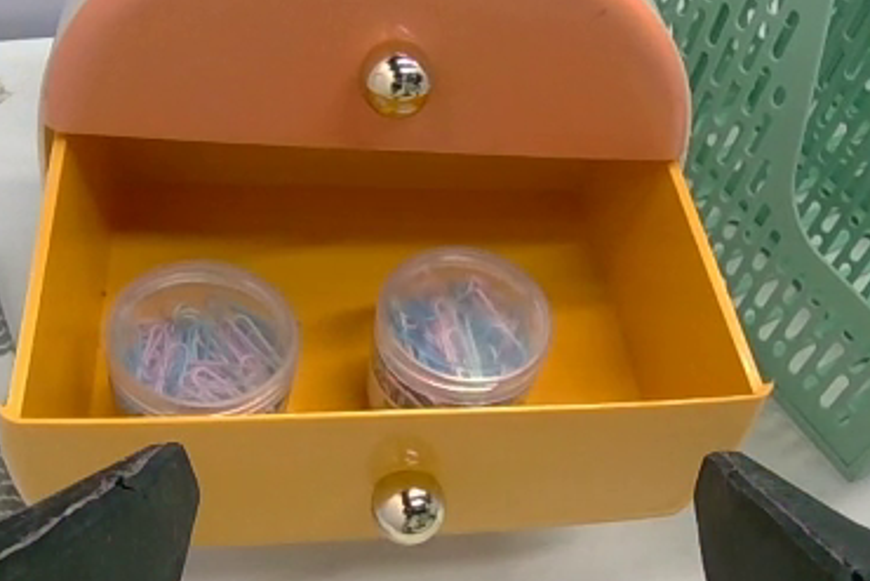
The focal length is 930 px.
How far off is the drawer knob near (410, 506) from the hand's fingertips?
5in
